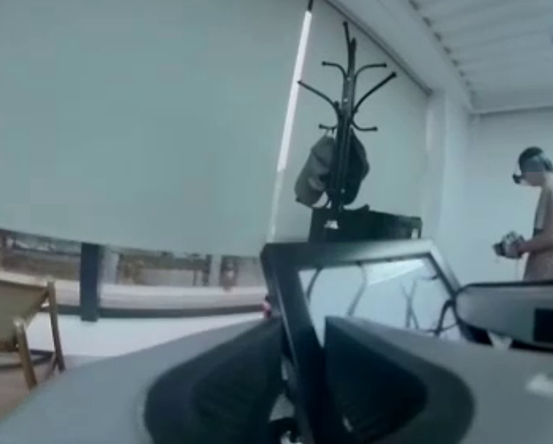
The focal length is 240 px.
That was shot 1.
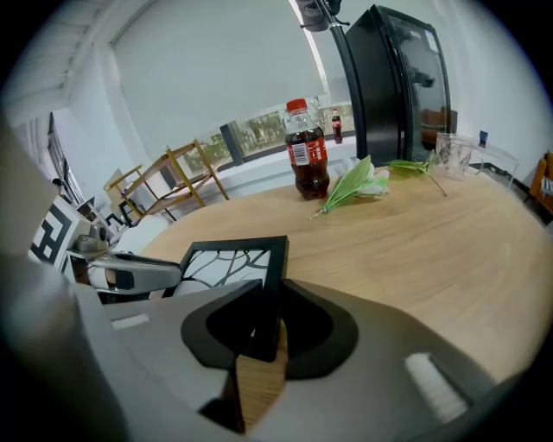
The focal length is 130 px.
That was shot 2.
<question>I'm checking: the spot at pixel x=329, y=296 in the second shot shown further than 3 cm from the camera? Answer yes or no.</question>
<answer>yes</answer>
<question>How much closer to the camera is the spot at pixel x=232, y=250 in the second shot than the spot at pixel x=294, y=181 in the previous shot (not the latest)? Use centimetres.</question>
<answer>111.7</answer>
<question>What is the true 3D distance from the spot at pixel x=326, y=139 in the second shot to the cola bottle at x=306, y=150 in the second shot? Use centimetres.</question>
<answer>98.1</answer>
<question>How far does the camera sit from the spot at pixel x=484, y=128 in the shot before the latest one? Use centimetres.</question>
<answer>221.9</answer>
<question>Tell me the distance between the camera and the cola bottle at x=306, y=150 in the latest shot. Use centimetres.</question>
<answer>16.8</answer>
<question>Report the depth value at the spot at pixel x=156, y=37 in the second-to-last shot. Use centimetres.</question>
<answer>78.7</answer>
